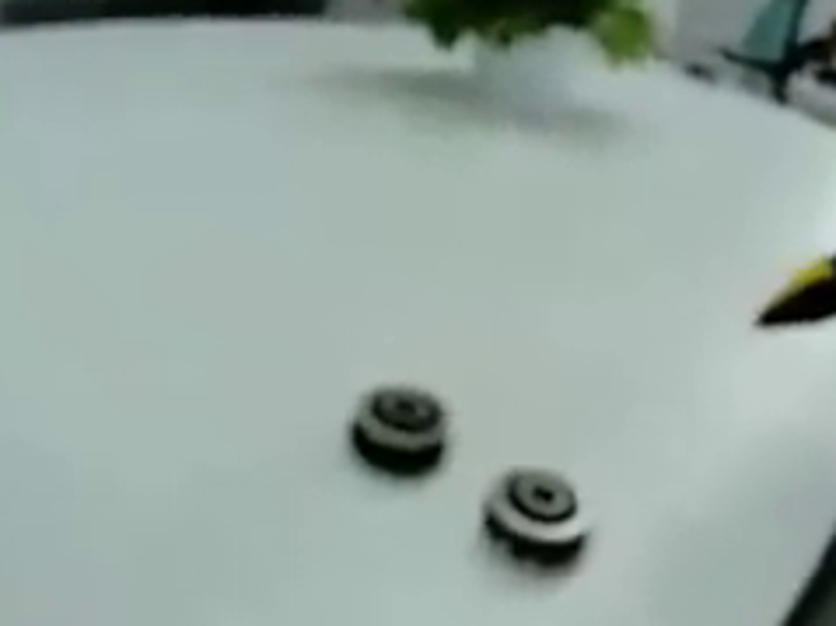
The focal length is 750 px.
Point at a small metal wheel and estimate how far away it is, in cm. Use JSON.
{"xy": [536, 522], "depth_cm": 27.6}
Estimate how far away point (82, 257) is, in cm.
39.8
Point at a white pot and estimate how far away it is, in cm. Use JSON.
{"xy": [536, 71], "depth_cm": 93.8}
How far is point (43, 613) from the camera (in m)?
0.20
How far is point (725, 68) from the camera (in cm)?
205.7
